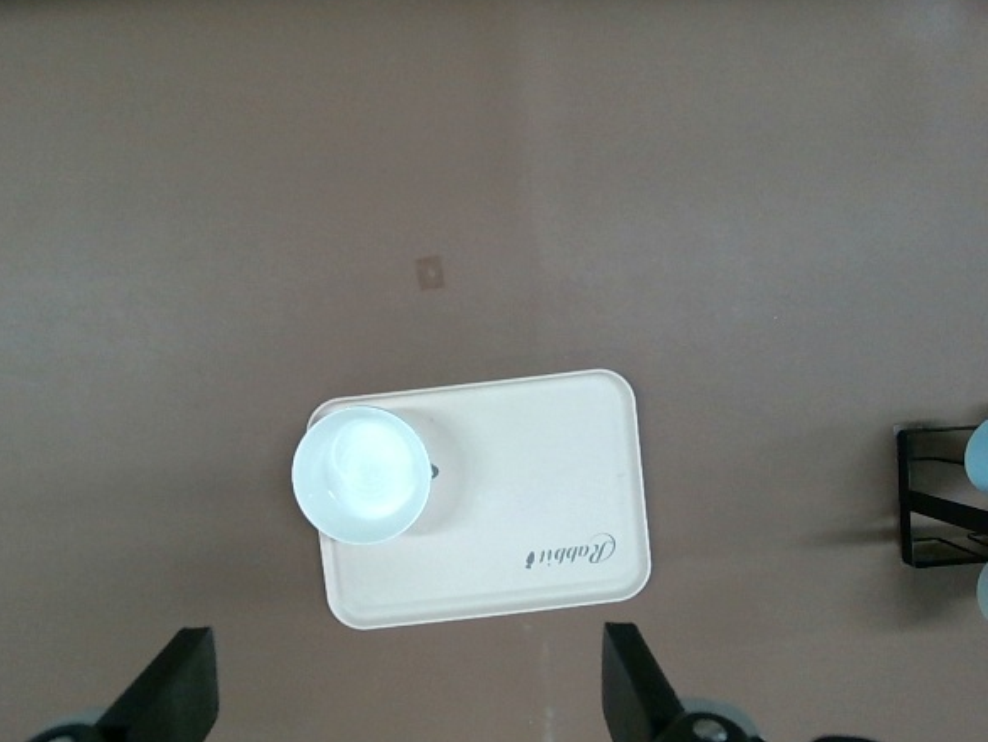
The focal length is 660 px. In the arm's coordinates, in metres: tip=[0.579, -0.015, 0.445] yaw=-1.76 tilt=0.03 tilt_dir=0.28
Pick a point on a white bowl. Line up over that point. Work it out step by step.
White bowl: pixel (359, 467)
Going straight down, the gripper lands at: (450, 426)
Error right in the picture ≈ -0.082 m
Error up in the picture ≈ -0.034 m
Picture right, in the arm's axes = (cos(yaw), sin(yaw)) = (cos(-1.76), sin(-1.76)) = (-0.188, -0.982)
Picture up, in the arm's axes = (-sin(yaw), cos(yaw)) = (0.982, -0.188)
Move = error right × picture right + error up × picture up = -0.082 × (-0.188, -0.982) + (-0.034) × (0.982, -0.188) = (-0.018, 0.087) m
New position = tip + move = (0.579, -0.015) + (-0.018, 0.087) = (0.561, 0.072) m
Length of the move = √((-0.018)² + 0.087²) = 0.089 m
Already lined up (within 0.02 m)? 0.089 ≥ 0.02, so no
